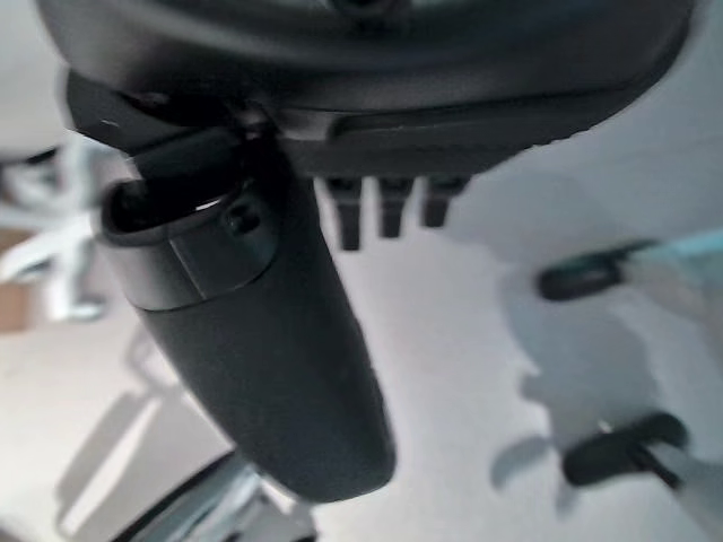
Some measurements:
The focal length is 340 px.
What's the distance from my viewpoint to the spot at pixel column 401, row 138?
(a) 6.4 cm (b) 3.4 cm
a
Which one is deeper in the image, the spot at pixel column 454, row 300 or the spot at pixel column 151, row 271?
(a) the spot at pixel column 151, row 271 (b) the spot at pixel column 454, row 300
b
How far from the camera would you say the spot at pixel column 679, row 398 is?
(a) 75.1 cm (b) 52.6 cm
b
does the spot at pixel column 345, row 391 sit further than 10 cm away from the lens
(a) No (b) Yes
a
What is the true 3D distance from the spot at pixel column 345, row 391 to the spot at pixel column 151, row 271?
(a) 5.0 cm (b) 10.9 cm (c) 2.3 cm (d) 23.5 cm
a
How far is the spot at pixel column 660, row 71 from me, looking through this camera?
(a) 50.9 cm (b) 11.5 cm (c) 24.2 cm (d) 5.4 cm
d
